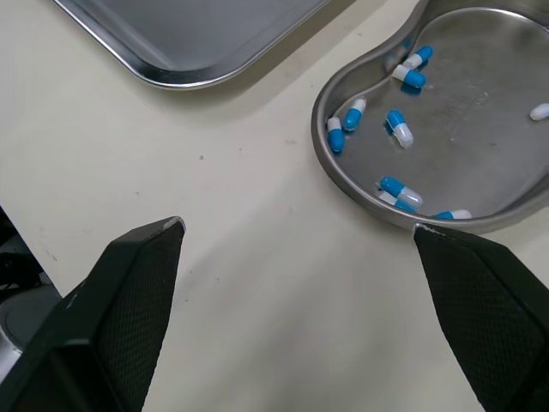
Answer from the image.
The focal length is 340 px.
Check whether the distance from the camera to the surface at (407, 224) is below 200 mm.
Yep.
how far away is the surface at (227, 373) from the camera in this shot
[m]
0.140 m.
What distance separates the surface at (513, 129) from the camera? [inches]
6.9 in.
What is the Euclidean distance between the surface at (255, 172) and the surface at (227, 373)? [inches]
3.9 in.
